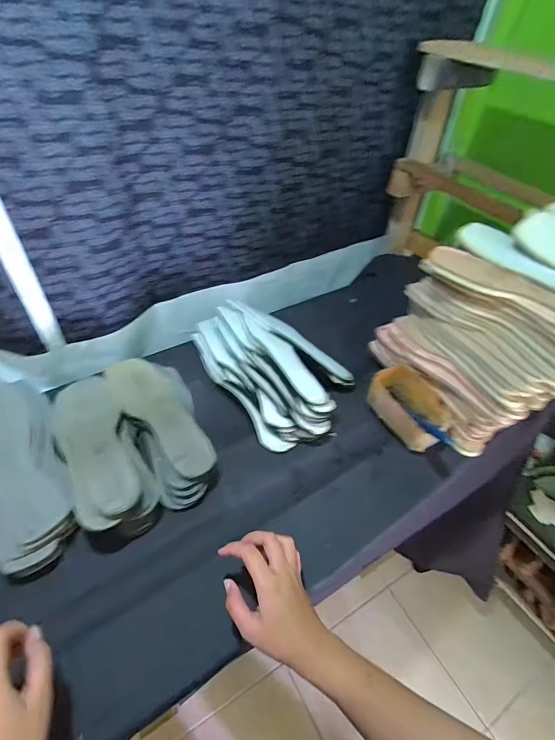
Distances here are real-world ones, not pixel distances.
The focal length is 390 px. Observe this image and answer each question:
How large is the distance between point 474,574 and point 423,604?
29.4 cm

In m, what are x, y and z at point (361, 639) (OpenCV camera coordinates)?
(0.261, 0.836, 1.217)

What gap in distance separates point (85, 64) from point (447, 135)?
2.991ft

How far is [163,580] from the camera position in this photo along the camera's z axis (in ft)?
1.77

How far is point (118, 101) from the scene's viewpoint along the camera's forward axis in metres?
0.61

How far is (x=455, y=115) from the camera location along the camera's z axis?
102.3cm

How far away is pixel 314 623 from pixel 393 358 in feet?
1.47

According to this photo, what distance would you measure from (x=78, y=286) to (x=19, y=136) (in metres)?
0.24

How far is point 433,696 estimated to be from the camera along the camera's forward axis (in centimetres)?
113.4

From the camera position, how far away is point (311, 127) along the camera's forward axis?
2.720 ft

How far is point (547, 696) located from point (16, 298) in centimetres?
168.6

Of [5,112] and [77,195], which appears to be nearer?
[5,112]

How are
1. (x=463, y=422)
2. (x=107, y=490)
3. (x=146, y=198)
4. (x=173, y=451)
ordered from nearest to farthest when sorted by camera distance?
(x=107, y=490) → (x=173, y=451) → (x=463, y=422) → (x=146, y=198)

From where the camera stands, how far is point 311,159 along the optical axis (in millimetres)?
861

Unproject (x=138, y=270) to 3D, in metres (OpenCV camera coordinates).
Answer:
(-0.282, -0.201, 0.796)

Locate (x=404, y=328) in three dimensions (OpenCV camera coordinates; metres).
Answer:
(0.216, -0.071, 0.668)

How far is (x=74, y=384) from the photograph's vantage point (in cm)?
59.3

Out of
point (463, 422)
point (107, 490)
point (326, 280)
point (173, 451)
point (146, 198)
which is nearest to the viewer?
point (107, 490)

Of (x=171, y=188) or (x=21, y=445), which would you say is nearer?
(x=21, y=445)

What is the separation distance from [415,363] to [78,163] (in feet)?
2.06

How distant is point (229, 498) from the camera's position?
56.2 cm

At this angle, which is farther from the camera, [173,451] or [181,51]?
[181,51]

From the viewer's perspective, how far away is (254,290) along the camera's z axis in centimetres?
105.6
